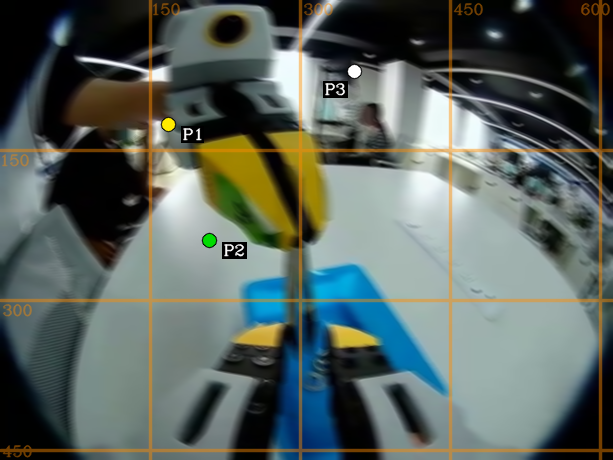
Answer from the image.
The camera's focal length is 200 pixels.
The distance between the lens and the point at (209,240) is 31.1 cm.
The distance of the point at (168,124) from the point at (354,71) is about 189.7 cm.
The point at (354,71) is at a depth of 130.4 cm.
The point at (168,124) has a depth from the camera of 7.2 cm.
